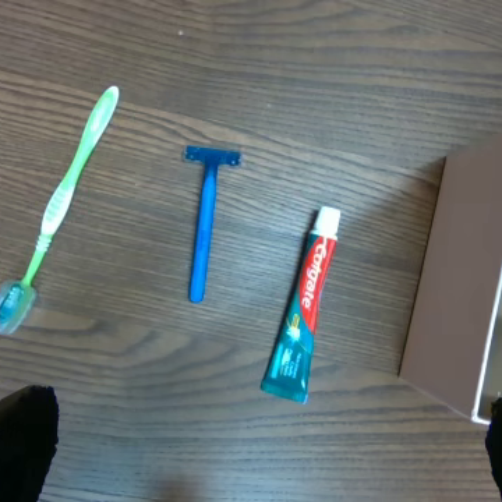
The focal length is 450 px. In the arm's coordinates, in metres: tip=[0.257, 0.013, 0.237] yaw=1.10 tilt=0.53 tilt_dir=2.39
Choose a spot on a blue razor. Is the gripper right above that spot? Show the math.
Blue razor: pixel (215, 158)
Where the gripper would land: (216, 314)
Offset right in the image: about -0.004 m
Offset up in the image: about 0.115 m
Image right, in the arm's axes = (cos(yaw), sin(yaw)) = (cos(1.10), sin(1.10)) = (0.454, 0.891)
Image up, in the arm's axes = (-sin(yaw), cos(yaw)) = (-0.891, 0.454)
Move = offset right * image right + offset up * image up = -0.004 * (0.454, 0.891) + 0.115 * (-0.891, 0.454) = (-0.104, 0.049) m
Target = tip + move = (0.257, 0.013) + (-0.104, 0.049) = (0.153, 0.062) m
Distance to move = sqrt((-0.104)^2 + 0.049^2) = 0.115 m
Lined up (within 0.02 m)? 0.115 >= 0.02, so no
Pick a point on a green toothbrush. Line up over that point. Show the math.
Green toothbrush: pixel (10, 306)
Where the gripper would land: (216, 314)
Offset right in the image: about -0.137 m
Offset up in the image: about 0.008 m
Image right, in the arm's axes = (cos(yaw), sin(yaw)) = (cos(1.10), sin(1.10)) = (0.454, 0.891)
Image up, in the arm's axes = (-sin(yaw), cos(yaw)) = (-0.891, 0.454)
Move = offset right * image right + offset up * image up = -0.137 * (0.454, 0.891) + 0.008 * (-0.891, 0.454) = (-0.069, -0.118) m
Target = tip + move = (0.257, 0.013) + (-0.069, -0.118) = (0.188, -0.105) m
Distance to move = sqrt((-0.069)^2 + (-0.118)^2) = 0.137 m
Already lined up (within 0.02 m)? 0.137 >= 0.02, so no
